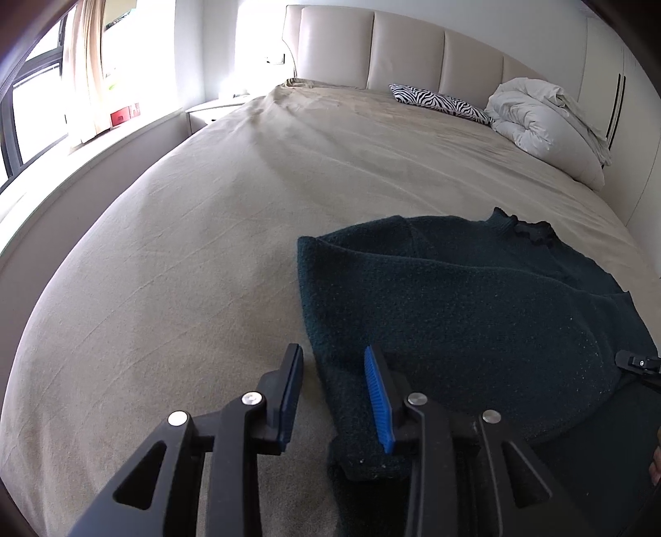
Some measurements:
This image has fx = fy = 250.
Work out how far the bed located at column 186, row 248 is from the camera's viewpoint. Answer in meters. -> 0.168 meters
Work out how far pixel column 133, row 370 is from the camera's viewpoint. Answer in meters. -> 0.104 meters
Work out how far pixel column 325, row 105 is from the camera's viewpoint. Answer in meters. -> 0.595 meters
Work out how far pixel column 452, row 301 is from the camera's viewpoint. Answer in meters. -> 0.143 meters
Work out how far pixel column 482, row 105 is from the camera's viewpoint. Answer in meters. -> 1.106 meters
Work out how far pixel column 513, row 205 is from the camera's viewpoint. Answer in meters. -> 0.292 meters
